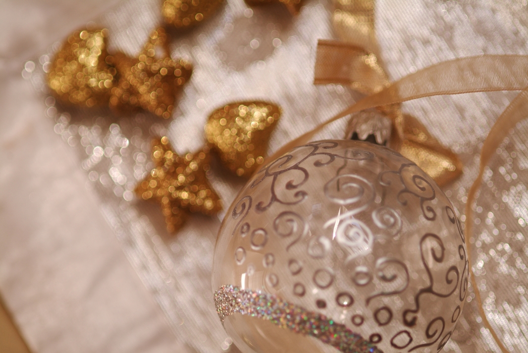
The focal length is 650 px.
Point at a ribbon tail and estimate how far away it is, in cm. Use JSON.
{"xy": [429, 153], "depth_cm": 18.3}
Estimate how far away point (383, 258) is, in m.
0.133
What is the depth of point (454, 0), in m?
0.193
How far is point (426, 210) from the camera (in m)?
0.139
